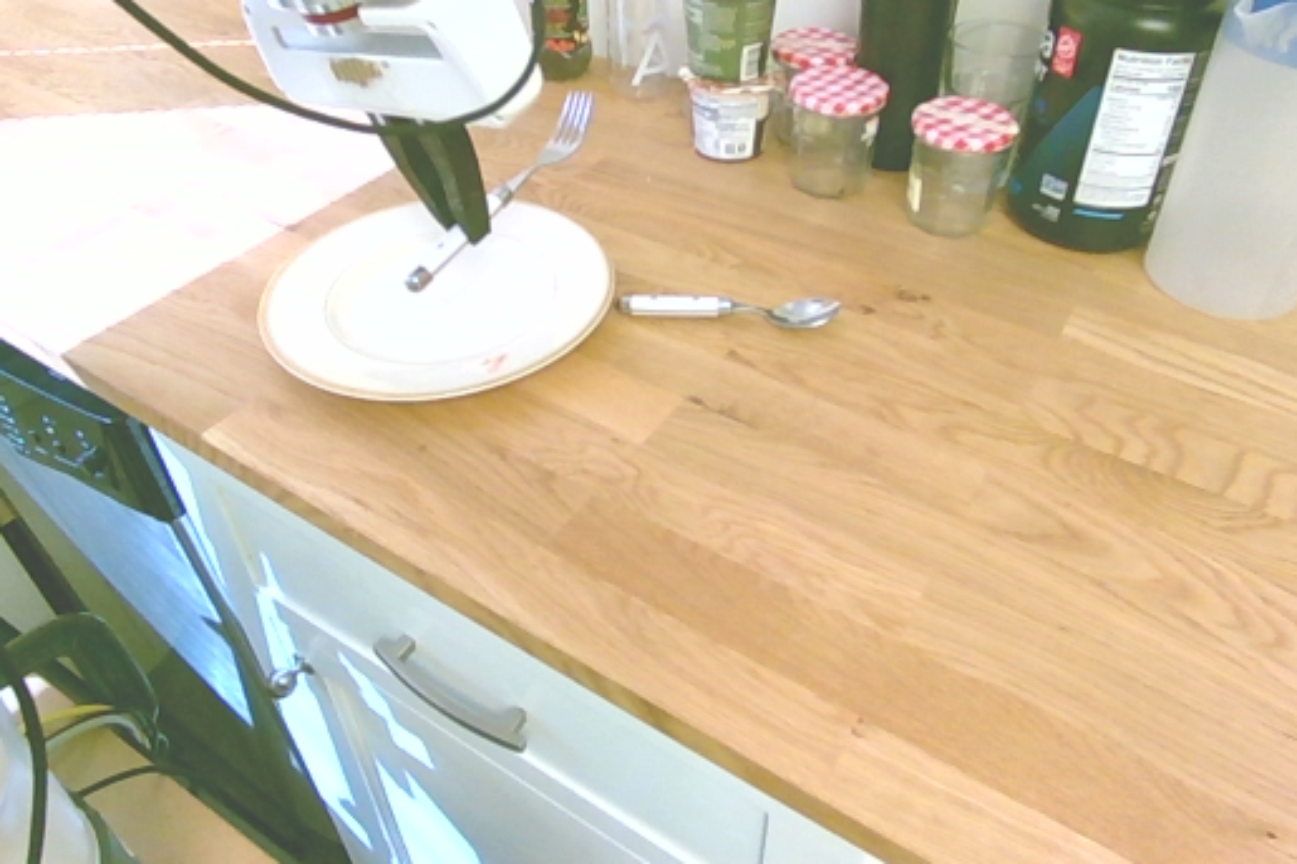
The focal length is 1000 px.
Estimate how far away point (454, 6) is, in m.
0.478
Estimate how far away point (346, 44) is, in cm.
54.8
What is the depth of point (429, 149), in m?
0.581
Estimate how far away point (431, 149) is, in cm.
57.9
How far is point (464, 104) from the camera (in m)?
0.520
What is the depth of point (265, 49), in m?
0.592
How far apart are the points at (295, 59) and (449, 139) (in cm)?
10.3
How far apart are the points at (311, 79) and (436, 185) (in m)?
0.093
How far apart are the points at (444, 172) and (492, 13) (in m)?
0.124
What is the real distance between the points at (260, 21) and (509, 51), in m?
0.177
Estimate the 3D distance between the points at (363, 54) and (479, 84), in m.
0.088
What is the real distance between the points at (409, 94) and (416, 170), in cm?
6.9
